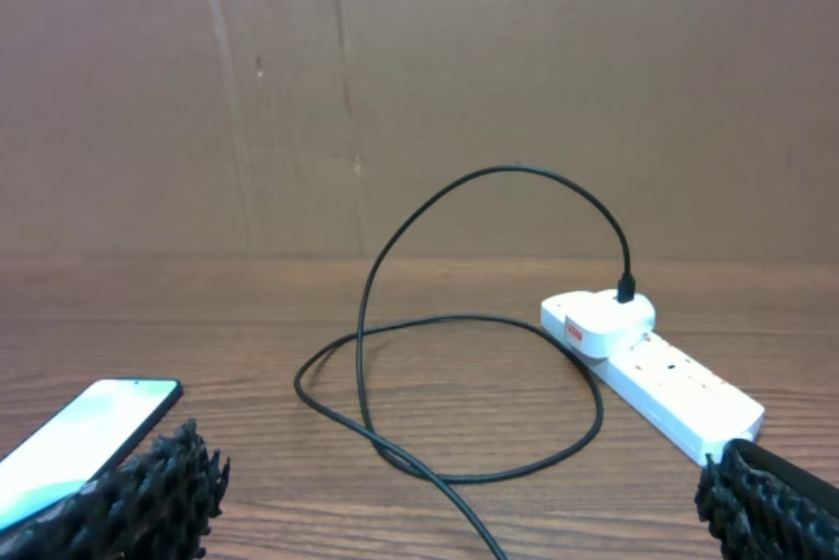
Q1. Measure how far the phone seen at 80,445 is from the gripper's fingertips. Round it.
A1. The phone seen at 80,445 sits 38 cm from the gripper's fingertips.

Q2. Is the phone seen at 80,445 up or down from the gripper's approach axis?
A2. For pointing at the phone seen at 80,445, the required vertical shift in the gripper's frame is down.

